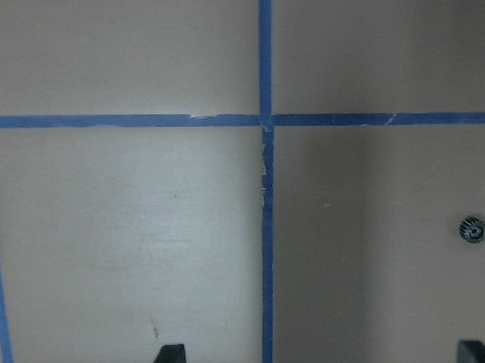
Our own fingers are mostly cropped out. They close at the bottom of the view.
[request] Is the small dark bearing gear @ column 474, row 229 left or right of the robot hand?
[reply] Confirmed: right.
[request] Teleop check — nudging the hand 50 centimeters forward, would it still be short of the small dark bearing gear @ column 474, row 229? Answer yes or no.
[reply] No.
